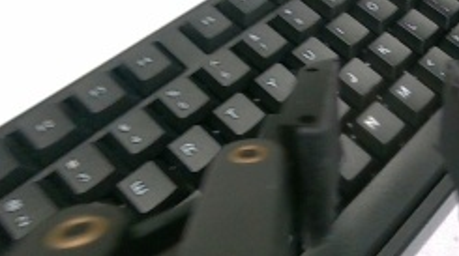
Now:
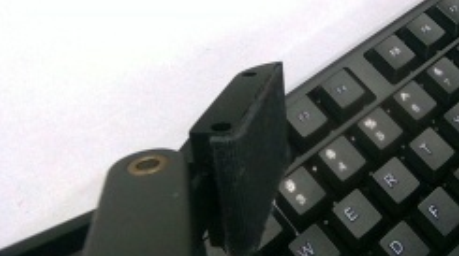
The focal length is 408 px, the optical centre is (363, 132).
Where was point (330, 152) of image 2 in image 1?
[123, 125]
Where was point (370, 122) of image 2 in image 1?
[172, 92]
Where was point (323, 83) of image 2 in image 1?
[124, 57]
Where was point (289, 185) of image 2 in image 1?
[70, 164]
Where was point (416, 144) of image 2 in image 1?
[222, 110]
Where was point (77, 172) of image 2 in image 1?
out of view
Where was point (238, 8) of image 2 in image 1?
out of view
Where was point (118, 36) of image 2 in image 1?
out of view
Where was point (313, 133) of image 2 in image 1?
[106, 108]
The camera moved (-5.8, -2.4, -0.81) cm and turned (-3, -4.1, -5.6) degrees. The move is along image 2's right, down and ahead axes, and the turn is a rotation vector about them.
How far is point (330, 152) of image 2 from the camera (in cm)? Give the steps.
Match in image 1: (123, 125)
Lens distortion: small
Without the rotation = (123, 125) rotated by (3, 4.1, 5.6) degrees = (163, 83)
Disparity in x = 163 - 330 = -167 px
Pixels from centre = 163 - 363 = -200 px
Depth = (focal length * move right - pixels from centre * move ahead) / disparity = (408 * (-5.8) - (-200) * (-0.81)) / (-167) = (-2366.4 - 162) / (-167) = -2528.4 / (-167) = 15.1 cm
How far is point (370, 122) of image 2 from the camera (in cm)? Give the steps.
Match in image 1: (172, 92)
Lens distortion: small
Without the rotation = (172, 92) rotated by (3, 4.1, 5.6) degrees = (211, 55)
Disparity in x = 211 - 370 = -159 px
Pixels from centre = 211 - 363 = -152 px
Depth = (focal length * move right - pixels from centre * move ahead) / disparity = (408 * (-5.8) - (-152) * (-0.81)) / (-159) = (-2366.4 - 123.12) / (-159) = -2489.52 / (-159) = 15.7 cm
